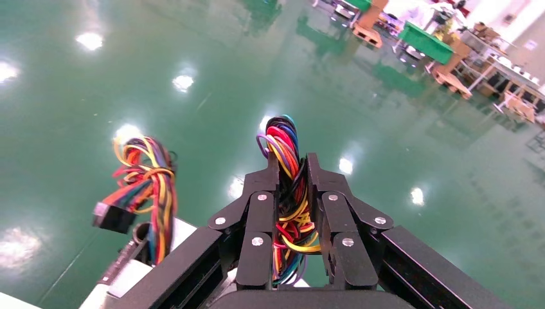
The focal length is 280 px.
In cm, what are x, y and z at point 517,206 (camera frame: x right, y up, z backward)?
(233.1, -46.7, -265.9)

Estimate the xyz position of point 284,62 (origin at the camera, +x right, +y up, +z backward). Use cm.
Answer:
(9.8, 93.6, -274.9)

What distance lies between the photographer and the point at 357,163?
2112 millimetres

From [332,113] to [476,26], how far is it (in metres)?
4.911

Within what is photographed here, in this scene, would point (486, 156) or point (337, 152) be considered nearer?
point (337, 152)

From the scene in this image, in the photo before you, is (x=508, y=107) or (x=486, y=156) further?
(x=508, y=107)

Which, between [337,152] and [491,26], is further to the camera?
[491,26]

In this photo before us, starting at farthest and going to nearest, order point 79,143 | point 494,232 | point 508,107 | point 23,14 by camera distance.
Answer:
point 508,107
point 494,232
point 23,14
point 79,143

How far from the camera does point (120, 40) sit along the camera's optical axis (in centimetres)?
192.9

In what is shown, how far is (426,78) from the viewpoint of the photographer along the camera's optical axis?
14.659 ft

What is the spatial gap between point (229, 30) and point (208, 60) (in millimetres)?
695

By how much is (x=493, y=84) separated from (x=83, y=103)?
6.872 m

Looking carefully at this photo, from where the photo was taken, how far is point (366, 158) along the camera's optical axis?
2.213 meters

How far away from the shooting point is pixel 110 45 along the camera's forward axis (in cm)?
185.1

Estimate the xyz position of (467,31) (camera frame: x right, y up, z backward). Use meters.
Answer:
(3.560, 2.314, -5.113)

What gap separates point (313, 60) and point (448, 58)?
3001 millimetres

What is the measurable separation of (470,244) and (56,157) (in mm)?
2550

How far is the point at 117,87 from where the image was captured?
5.345 ft

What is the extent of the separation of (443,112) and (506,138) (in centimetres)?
108.0

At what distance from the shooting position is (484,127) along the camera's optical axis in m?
3.886

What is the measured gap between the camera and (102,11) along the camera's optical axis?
206.5cm

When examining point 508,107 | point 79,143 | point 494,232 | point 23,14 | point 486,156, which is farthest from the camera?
point 508,107

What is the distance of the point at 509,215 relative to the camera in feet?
8.153
